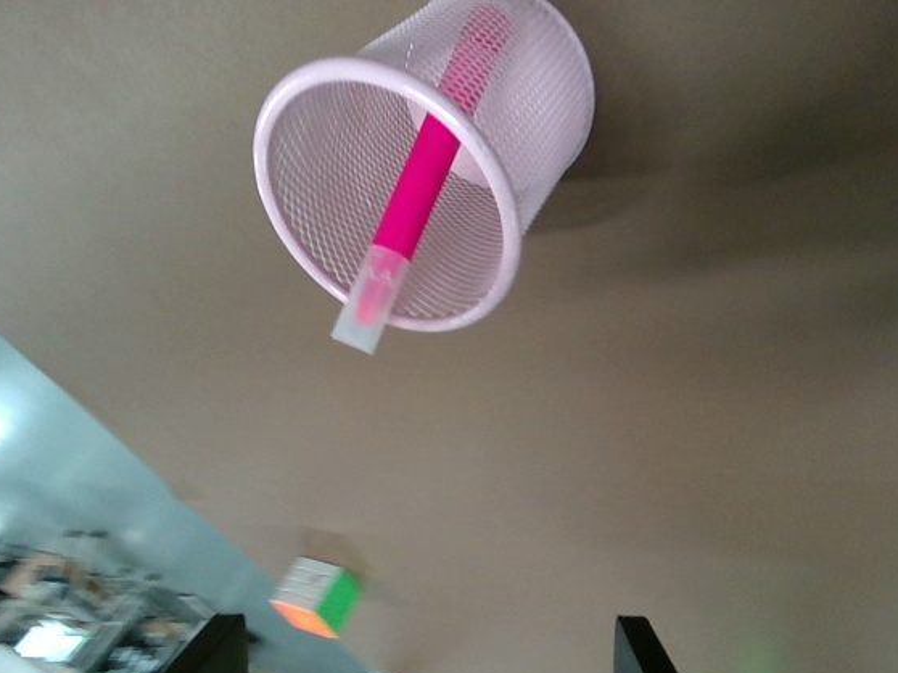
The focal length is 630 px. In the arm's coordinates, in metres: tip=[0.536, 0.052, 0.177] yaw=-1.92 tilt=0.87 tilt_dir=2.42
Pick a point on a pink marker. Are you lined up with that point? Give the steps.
Pink marker: pixel (488, 28)
Spot straight below the gripper: (608, 241)
Offset right in the image ≈ -0.044 m
Offset up in the image ≈ 0.091 m
Image right, in the arm's axes = (cos(yaw), sin(yaw)) = (cos(-1.92), sin(-1.92)) = (-0.342, -0.940)
Image up, in the arm's axes = (-sin(yaw), cos(yaw)) = (0.940, -0.342)
Move = offset right * image right + offset up * image up = -0.044 * (-0.342, -0.940) + 0.091 * (0.940, -0.342) = (0.101, 0.010) m
Target = tip + move = (0.536, 0.052) + (0.101, 0.010) = (0.637, 0.062) m
Length of the move = sqrt(0.101^2 + 0.010^2) = 0.101 m
Lined up (within 0.02 m)? 0.101 >= 0.02, so no
